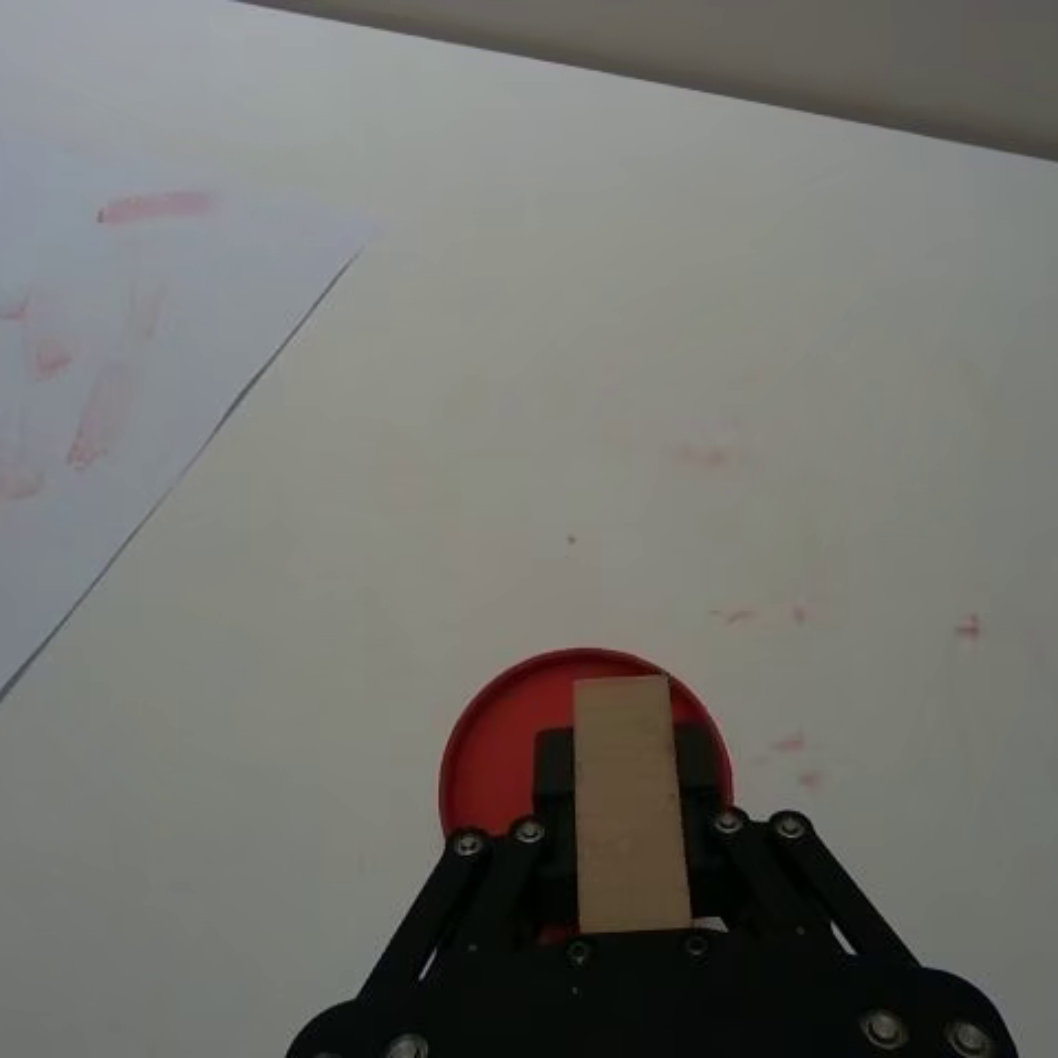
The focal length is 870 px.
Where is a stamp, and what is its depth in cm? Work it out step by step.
Location: (627, 799)
Edge pixels: (576, 806), (679, 802)
Size in pixels = sqrt((679 - 576)^2 + (806 - 802)^2) = 103 px
True size ≈ 1.7 cm
Depth = focal length * true size / size in pixels = 870 * 1.7 / 103 = 14.4 cm
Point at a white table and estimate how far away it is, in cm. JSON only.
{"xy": [889, 373], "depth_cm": 27.7}
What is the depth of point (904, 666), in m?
0.222
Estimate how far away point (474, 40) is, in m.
0.377
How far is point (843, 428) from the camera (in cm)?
26.5
